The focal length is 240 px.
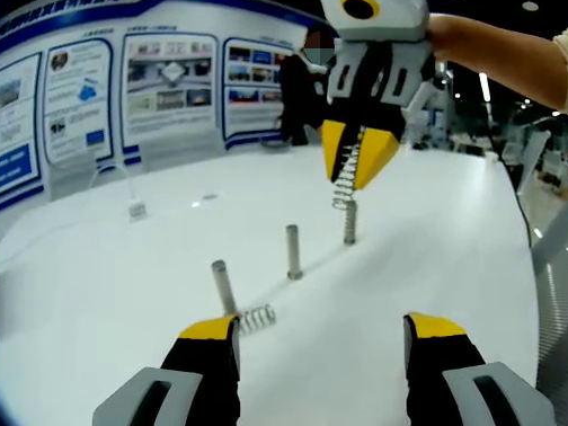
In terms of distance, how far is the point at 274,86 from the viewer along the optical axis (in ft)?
7.71

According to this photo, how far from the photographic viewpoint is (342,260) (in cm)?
26.8

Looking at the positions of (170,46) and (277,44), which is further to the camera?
(277,44)

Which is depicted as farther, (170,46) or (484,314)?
(170,46)

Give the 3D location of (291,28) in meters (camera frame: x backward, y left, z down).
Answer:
(-2.203, -0.003, -2.154)

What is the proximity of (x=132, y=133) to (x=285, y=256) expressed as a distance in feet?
6.54

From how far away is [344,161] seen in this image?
0.18m

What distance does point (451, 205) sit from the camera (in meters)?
0.40

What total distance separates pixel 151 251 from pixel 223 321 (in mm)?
256

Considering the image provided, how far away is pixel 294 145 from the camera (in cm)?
143.2

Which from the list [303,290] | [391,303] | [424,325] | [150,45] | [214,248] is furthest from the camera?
[150,45]

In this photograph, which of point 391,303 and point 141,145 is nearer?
point 391,303

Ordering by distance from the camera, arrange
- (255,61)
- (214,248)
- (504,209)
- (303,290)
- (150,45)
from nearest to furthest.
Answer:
(303,290) → (214,248) → (504,209) → (150,45) → (255,61)

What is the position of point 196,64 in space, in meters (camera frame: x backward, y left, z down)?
(-1.771, 0.843, -1.319)

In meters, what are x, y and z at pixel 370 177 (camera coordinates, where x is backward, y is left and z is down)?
(-0.163, -0.062, -0.026)

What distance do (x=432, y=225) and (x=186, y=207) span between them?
0.46m

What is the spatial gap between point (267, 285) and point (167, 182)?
622mm

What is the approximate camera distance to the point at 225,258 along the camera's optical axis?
287 millimetres

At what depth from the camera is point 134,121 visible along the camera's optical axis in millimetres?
1610

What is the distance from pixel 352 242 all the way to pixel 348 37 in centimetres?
24.2

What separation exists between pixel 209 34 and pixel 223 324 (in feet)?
8.07

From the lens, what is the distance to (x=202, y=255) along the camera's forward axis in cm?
29.5

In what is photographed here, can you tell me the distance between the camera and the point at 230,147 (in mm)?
2262
